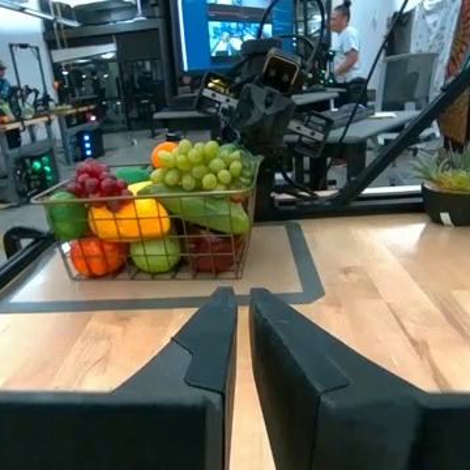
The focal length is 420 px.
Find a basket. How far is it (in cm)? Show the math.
Position in the image: (175, 235)
Endpoints: (57, 240), (252, 218)
Span in pixels = sqrt((252 - 57)**2 + (240 - 218)**2) = 196 px
Real span ~ 25.8 cm
Distance = focal length * real span / span in pixels = 420 * 25.8 / 196 = 55.3 cm
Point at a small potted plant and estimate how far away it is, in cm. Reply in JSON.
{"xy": [453, 171], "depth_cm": 64.3}
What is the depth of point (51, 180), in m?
4.796
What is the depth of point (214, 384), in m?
0.062
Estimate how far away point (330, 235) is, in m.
0.656
